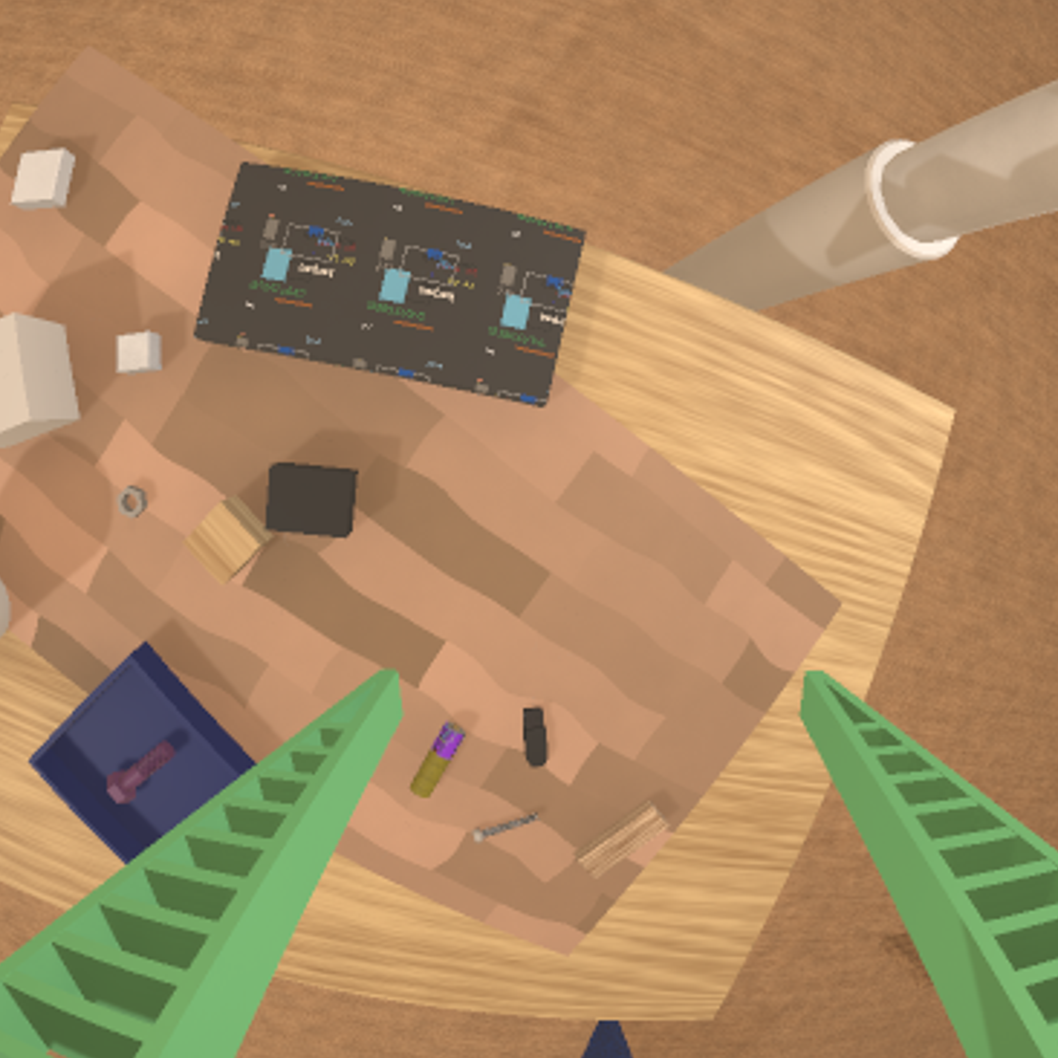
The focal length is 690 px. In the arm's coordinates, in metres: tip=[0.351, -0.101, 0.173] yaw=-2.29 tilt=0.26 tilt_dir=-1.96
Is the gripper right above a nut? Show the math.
Nut: at (140, 501)
Where the gripper would land: (501, 539)
Offset right in the image ≈ -0.212 m
Offset up in the image ≈ 0.030 m
Image right, in the arm's axes = (cos(yaw), sin(yaw)) = (cos(-2.29), sin(-2.29)) = (-0.659, -0.752)
Image up, in the arm's axes = (-sin(yaw), cos(yaw)) = (0.752, -0.659)
Move = offset right × image right + offset up × image up = -0.212 × (-0.659, -0.752) + 0.030 × (0.752, -0.659) = (0.162, 0.140) m
Target = tip + move = (0.351, -0.101) + (0.162, 0.140) = (0.513, 0.039) m
Distance to move = √(0.162² + 0.140²) = 0.214 m
Lined up (within 0.02 m)? 0.214 ≥ 0.02, so no
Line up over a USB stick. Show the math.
USB stick: at (536, 735)
Where the gripper would land: (501, 539)
Offset right in the image ≈ 0.016 m
Offset up in the image ≈ -0.122 m
Image right, in the arm's axes = (cos(yaw), sin(yaw)) = (cos(-2.29), sin(-2.29)) = (-0.659, -0.752)
Image up, in the arm's axes = (-sin(yaw), cos(yaw)) = (0.752, -0.659)
Move = offset right × image right + offset up × image up = 0.016 × (-0.659, -0.752) + (-0.122) × (0.752, -0.659) = (-0.102, 0.068) m
Target = tip + move = (0.351, -0.101) + (-0.102, 0.068) = (0.249, -0.033) m
Distance to move = √((-0.102)² + 0.068²) = 0.123 m
Lined up already (within 0.02 m)? 0.123 ≥ 0.02, so no
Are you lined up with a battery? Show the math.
Battery: at (437, 758)
Where the gripper would land: (501, 539)
Offset right in the image ≈ -0.045 m
Offset up in the image ≈ -0.130 m
Image right, in the arm's axes = (cos(yaw), sin(yaw)) = (cos(-2.29), sin(-2.29)) = (-0.659, -0.752)
Image up, in the arm's axes = (-sin(yaw), cos(yaw)) = (0.752, -0.659)
Move = offset right × image right + offset up × image up = -0.045 × (-0.659, -0.752) + (-0.130) × (0.752, -0.659) = (-0.068, 0.120) m
Target = tip + move = (0.351, -0.101) + (-0.068, 0.120) = (0.283, 0.019) m
Distance to move = √((-0.068)² + 0.120²) = 0.138 m
Lined up (within 0.02 m)? 0.138 ≥ 0.02, so no
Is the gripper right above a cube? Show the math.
Cube: at (226, 539)
Where the gripper would land: (501, 539)
Offset right in the image ≈ -0.151 m
Offset up in the image ≈ 0.010 m
Image right, in the arm's axes = (cos(yaw), sin(yaw)) = (cos(-2.29), sin(-2.29)) = (-0.659, -0.752)
Image up, in the arm's axes = (-sin(yaw), cos(yaw)) = (0.752, -0.659)
Move = offset right × image right + offset up × image up = -0.151 × (-0.659, -0.752) + 0.010 × (0.752, -0.659) = (0.107, 0.107) m
Target = tip + move = (0.351, -0.101) + (0.107, 0.107) = (0.458, 0.006) m
Distance to move = √(0.107² + 0.107²) = 0.151 m
Lined up (within 0.02 m)? 0.151 ≥ 0.02, so no
